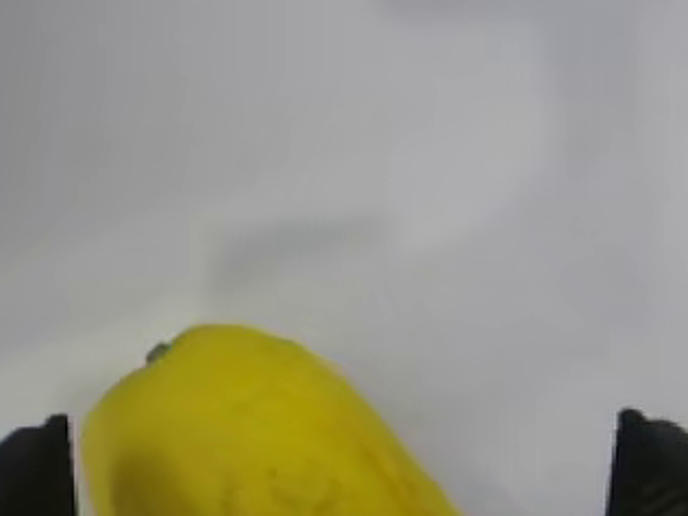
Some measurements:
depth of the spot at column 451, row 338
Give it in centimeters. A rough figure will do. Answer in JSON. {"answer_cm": 20}
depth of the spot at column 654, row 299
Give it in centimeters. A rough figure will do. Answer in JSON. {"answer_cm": 21}
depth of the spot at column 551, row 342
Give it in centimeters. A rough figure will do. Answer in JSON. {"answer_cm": 21}
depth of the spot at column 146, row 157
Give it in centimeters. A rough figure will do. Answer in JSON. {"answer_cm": 18}
